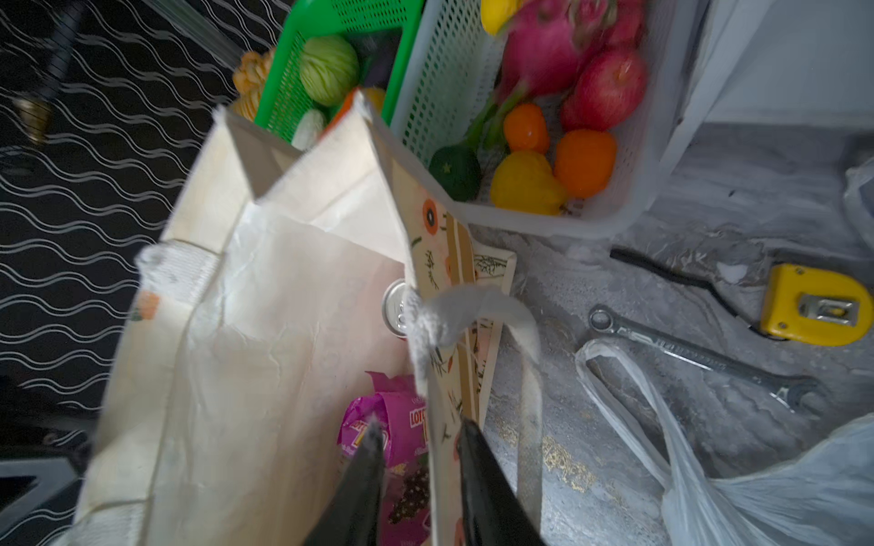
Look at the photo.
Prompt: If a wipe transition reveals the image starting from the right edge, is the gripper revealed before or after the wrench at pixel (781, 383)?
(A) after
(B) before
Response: A

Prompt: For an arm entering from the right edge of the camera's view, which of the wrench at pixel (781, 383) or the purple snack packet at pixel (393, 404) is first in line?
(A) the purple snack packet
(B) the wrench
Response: B

